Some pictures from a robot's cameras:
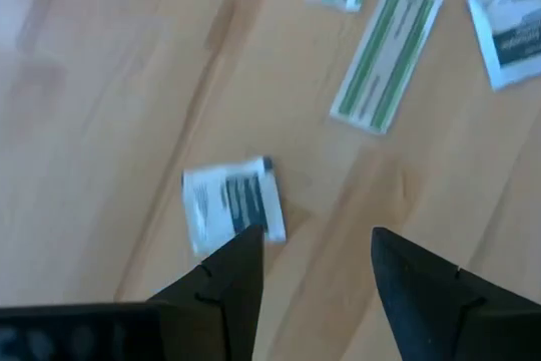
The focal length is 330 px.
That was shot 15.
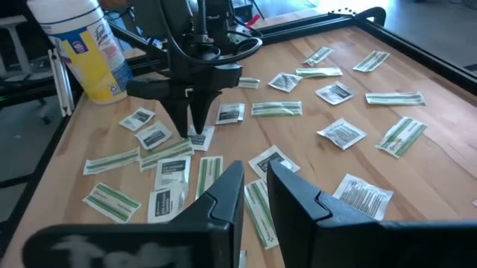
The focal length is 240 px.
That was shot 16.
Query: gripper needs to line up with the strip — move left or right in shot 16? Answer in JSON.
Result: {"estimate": "right"}
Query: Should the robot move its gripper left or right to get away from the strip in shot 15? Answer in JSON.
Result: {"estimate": "left"}
